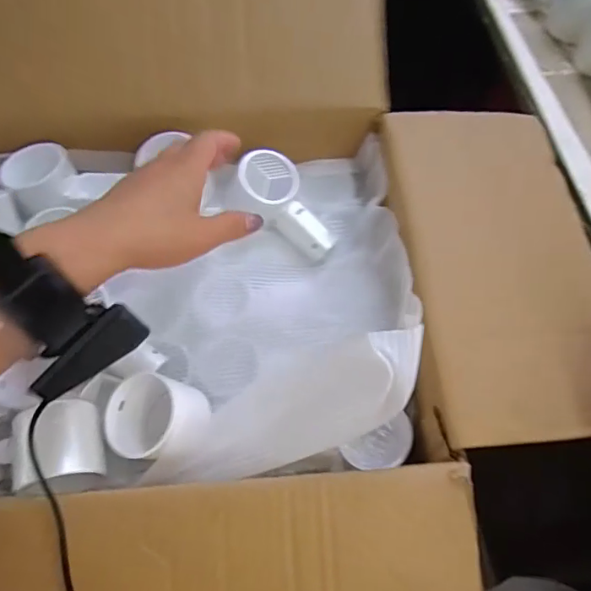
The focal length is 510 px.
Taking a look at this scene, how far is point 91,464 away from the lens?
357 mm

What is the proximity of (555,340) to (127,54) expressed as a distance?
1.467ft

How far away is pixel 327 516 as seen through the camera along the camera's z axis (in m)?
0.327

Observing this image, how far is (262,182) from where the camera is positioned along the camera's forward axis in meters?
0.461

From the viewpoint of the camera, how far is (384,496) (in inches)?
12.95

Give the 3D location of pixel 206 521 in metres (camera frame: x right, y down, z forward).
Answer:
(-0.056, 0.142, 0.321)

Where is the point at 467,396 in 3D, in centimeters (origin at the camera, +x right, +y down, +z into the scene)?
(12.1, 7.1, 35.9)

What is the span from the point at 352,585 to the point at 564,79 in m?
0.531

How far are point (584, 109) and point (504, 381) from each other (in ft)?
1.090

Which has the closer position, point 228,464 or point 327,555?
point 327,555

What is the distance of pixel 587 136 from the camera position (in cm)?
51.1

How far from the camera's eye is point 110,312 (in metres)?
0.303

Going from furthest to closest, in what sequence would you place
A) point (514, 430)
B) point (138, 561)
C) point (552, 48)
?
point (552, 48) > point (514, 430) > point (138, 561)

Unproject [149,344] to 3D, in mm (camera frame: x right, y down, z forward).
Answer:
(-122, 41, 423)

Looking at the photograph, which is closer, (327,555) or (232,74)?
(327,555)

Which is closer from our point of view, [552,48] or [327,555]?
[327,555]

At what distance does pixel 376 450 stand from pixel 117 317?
0.225m

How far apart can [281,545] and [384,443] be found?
0.397 feet

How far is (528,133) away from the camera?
18.02 inches

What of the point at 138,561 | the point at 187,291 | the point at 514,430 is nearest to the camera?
the point at 138,561

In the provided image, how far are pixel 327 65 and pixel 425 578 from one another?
0.434m

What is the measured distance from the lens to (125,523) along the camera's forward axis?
0.315 m

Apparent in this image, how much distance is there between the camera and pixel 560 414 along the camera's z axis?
1.177 ft
